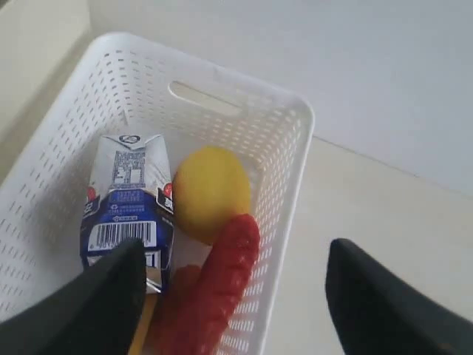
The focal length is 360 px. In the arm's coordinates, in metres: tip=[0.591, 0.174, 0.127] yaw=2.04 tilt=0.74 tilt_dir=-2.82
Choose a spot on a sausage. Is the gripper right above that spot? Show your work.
Sausage: at (213, 285)
Spot straight below the gripper: (210, 283)
Offset right in the picture ≈ 0.003 m
Offset up in the picture ≈ -0.001 m
Picture right, in the arm's axes = (cos(yaw), sin(yaw)) = (cos(2.04), sin(2.04)) = (-0.452, 0.892)
Picture up, in the arm's axes = (-sin(yaw), cos(yaw)) = (-0.892, -0.452)
Move = offset right × picture right + offset up × picture up = 0.003 × (-0.452, 0.892) + (-0.001) × (-0.892, -0.452) = (0.000, 0.003) m
New position = tip + move = (0.591, 0.174) + (0.000, 0.003) = (0.591, 0.177) m
Length of the move = √(0.000² + 0.003²) = 0.003 m
Lined up (within 0.02 m)? 0.003 < 0.02, so yes
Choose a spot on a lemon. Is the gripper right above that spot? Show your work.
Lemon: at (211, 193)
Spot straight below the gripper: (210, 283)
Offset right in the picture ≈ 0.001 m
Offset up in the picture ≈ 0.057 m
Picture right, in the arm's axes = (cos(yaw), sin(yaw)) = (cos(2.04), sin(2.04)) = (-0.452, 0.892)
Picture up, in the arm's axes = (-sin(yaw), cos(yaw)) = (-0.892, -0.452)
Move = offset right × picture right + offset up × picture up = 0.001 × (-0.452, 0.892) + 0.057 × (-0.892, -0.452) = (-0.051, -0.025) m
New position = tip + move = (0.591, 0.174) + (-0.051, -0.025) = (0.540, 0.149) m
Length of the move = √((-0.051)² + (-0.025)²) = 0.057 m
Lined up (within 0.02 m)? 0.057 ≥ 0.02, so no
